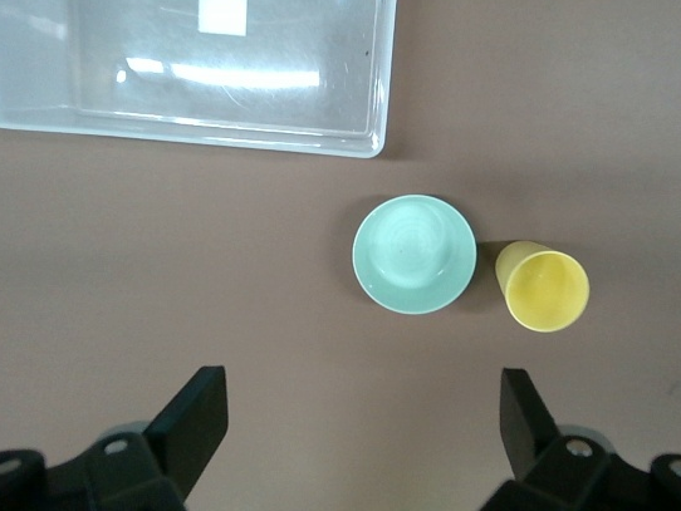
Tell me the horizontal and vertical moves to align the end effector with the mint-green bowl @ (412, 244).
Right: 3.0 centimeters and up: 0.1 centimeters
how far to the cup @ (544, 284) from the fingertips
Around 37.6 centimeters
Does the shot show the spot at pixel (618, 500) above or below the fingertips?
Below
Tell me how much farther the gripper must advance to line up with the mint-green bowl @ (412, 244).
Around 34.8 centimeters
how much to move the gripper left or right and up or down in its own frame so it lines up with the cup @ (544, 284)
Right: 16.5 centimeters and down: 3.9 centimeters
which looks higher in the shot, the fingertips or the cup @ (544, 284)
The cup @ (544, 284)
